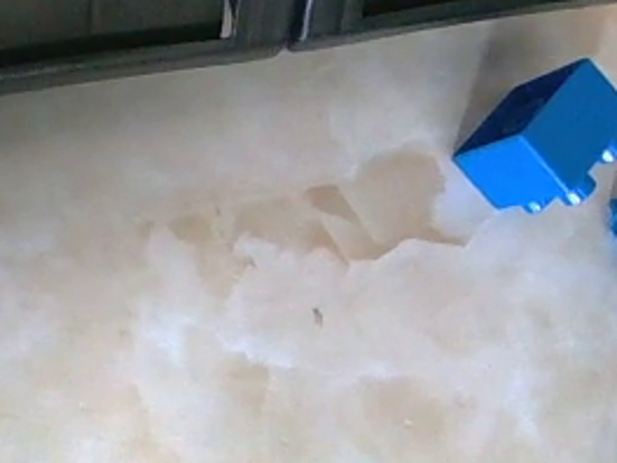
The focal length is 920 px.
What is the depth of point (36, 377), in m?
0.203
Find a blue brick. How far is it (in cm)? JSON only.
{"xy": [557, 127], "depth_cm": 22.2}
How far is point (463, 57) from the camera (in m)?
0.257
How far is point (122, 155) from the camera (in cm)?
22.1
